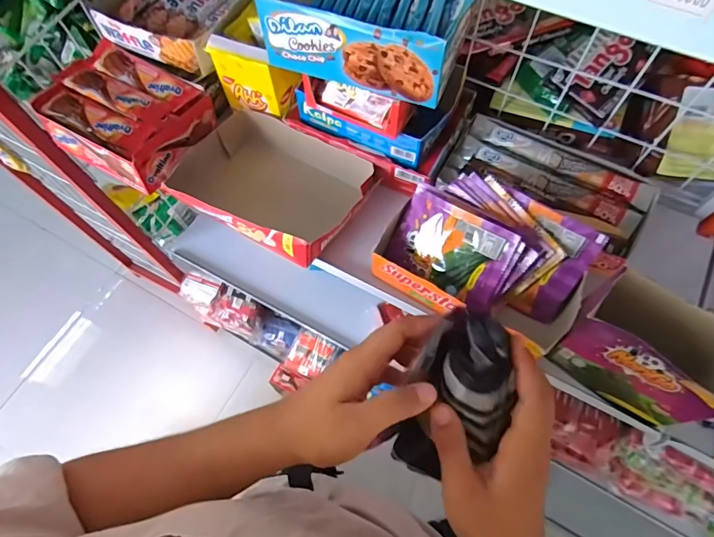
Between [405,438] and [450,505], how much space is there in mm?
67

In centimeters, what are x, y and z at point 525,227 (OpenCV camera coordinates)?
(18.2, -4.4, 47.8)

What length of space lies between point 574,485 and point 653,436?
90.6cm

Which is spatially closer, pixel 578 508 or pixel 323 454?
pixel 323 454

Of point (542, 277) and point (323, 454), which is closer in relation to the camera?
point (323, 454)

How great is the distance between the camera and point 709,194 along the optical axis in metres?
0.560

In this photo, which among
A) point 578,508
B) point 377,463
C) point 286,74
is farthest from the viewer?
point 578,508

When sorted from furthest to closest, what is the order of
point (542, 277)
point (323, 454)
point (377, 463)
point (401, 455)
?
1. point (377, 463)
2. point (542, 277)
3. point (401, 455)
4. point (323, 454)

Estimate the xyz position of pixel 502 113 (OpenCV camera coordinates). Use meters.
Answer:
(0.200, -0.214, 0.608)

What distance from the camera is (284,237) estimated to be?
1.626 feet

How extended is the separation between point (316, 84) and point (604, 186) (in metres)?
0.370

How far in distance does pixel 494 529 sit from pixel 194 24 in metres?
0.655

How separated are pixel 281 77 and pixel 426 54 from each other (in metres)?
0.229

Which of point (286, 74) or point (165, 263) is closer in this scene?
point (286, 74)

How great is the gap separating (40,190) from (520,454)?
1.197m

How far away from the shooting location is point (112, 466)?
32.4 cm

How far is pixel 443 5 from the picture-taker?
0.460 m

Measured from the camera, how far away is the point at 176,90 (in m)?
0.571

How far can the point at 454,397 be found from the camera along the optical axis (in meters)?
0.292

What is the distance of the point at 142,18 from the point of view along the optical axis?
0.580 m

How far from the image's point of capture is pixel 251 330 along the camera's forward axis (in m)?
1.135

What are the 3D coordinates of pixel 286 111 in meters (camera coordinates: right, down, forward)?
(-0.095, -0.211, 0.593)

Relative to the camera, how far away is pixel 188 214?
1057 millimetres
